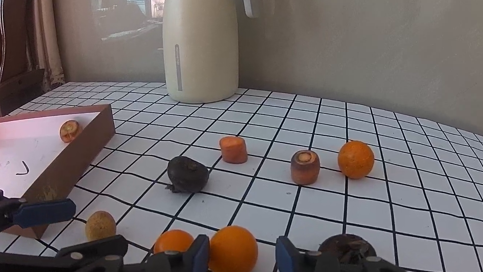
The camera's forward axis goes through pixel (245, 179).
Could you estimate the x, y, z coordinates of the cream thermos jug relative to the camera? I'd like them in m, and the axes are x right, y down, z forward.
(-0.067, -0.244, 0.368)
